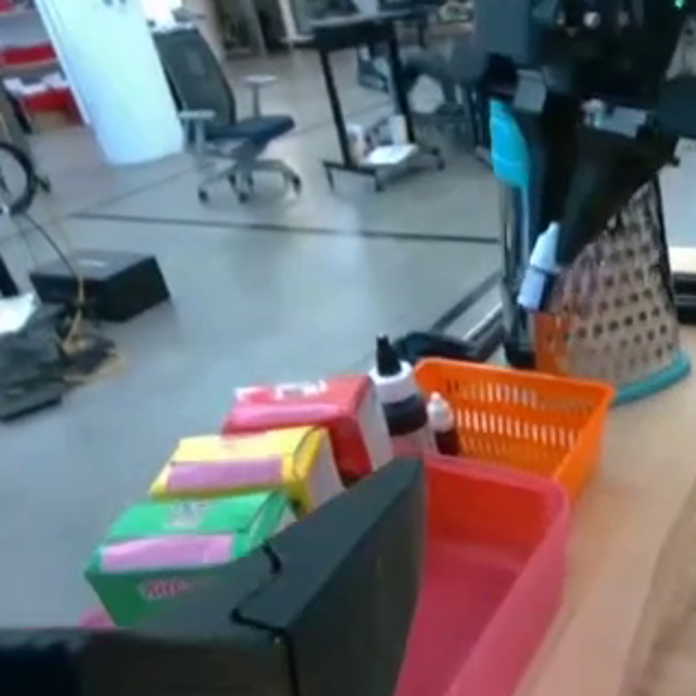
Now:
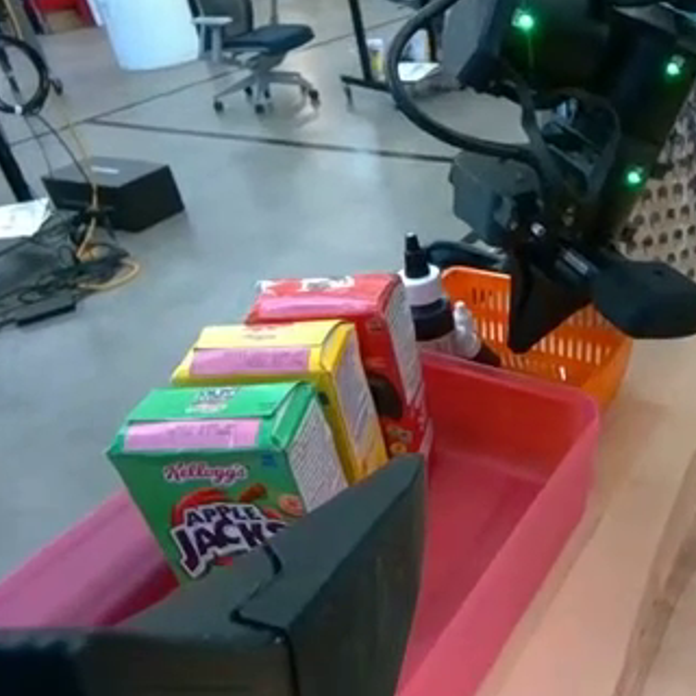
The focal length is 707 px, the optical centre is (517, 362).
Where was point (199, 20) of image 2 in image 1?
[183, 115]
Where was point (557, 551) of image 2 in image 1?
[536, 642]
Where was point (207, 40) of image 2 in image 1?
[191, 133]
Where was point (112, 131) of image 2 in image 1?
[98, 223]
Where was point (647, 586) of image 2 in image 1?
[625, 673]
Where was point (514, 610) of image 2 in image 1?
out of view
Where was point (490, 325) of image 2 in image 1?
[465, 413]
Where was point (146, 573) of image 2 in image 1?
hidden
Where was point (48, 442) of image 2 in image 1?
[32, 540]
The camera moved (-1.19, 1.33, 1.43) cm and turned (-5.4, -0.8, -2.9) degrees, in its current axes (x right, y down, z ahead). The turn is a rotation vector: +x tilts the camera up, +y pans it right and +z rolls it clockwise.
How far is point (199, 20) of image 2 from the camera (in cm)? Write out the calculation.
Same point in image 1: (183, 115)
Lens distortion: small
Without the rotation = (183, 115) rotated by (5.4, 0.8, 2.9) degrees = (197, 22)
Parallax in x = 197 - 199 = -2 px, too small to triangulate
Depth by eye ≈ 418.2 cm
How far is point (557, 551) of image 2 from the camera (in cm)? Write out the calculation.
Same point in image 1: (536, 642)
Lens distortion: small
Without the rotation = (536, 642) rotated by (5.4, 0.8, 2.9) degrees = (533, 568)
Parallax in x = 533 - 557 = -24 px
Pixels from centre = 533 - 517 = 16 px
Depth = (focal length × move right - pixels from centre × move ahead) / parallax = (707 × (-1.19) - 16 × 1.43) / (-24) = (-841.33 - 22.88) / (-24) = -864.21 / (-24) = 36.0 cm
